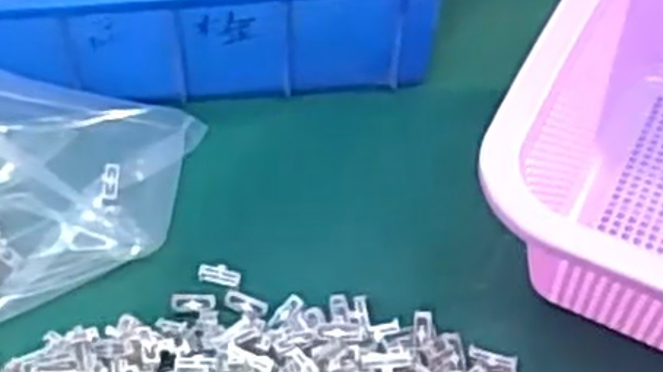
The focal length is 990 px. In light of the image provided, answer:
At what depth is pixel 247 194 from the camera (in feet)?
1.35

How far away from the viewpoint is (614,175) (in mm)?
423

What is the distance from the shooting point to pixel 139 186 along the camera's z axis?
399 millimetres

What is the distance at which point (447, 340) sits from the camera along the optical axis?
0.37 meters

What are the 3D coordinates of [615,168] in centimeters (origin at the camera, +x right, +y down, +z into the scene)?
(11.3, -0.7, 42.5)

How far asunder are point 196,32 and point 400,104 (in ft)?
0.32

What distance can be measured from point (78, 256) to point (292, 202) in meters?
0.09

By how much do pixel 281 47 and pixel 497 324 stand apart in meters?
0.14

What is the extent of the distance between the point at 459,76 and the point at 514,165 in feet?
0.43

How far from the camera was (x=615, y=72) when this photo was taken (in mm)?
435

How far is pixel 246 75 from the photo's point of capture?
0.43 m

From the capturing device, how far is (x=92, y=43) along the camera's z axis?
411mm

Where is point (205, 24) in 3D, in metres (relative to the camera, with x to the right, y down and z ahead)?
(-0.053, -0.068, 0.411)

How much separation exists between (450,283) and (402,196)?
0.154ft

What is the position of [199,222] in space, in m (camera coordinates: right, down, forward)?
(-0.054, 0.015, 0.399)

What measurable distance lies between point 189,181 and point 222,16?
0.07 meters

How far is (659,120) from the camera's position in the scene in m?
0.45

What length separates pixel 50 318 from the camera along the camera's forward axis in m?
0.36
